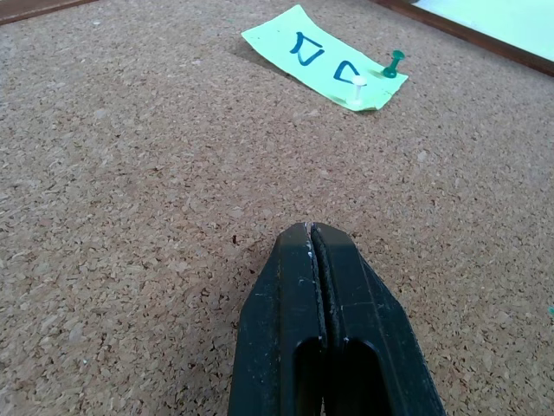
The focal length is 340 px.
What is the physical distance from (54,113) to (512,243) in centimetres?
17.7

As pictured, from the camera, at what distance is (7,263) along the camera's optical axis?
3.57 inches

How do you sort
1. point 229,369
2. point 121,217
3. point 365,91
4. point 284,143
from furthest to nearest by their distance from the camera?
point 365,91, point 284,143, point 121,217, point 229,369

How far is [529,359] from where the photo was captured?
9.7cm

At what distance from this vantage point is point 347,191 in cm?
12.5

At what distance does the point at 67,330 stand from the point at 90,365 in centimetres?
1.1

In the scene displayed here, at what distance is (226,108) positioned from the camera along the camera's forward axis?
0.144m

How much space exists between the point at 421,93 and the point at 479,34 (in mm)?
99

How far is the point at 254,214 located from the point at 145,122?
59 mm

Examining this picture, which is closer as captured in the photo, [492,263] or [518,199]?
[492,263]

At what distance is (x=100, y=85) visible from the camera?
141 millimetres

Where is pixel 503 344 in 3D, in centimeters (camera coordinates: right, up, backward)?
(6.6, -3.9, -9.8)

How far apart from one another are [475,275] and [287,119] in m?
0.093

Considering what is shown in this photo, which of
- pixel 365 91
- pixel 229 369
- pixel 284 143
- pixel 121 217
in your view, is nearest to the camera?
pixel 229 369

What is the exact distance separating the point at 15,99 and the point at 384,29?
207 millimetres

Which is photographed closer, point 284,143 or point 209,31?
point 284,143

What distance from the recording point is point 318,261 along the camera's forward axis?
83mm

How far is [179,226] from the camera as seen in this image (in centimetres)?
10.5

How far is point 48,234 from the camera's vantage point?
9.7 centimetres

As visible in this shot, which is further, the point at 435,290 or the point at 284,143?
the point at 284,143

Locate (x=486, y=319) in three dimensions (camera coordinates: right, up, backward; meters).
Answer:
(0.063, -0.033, -0.102)

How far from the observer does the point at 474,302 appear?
0.105m

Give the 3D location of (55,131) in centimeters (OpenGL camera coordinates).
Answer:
(-8.0, 2.9, -12.2)
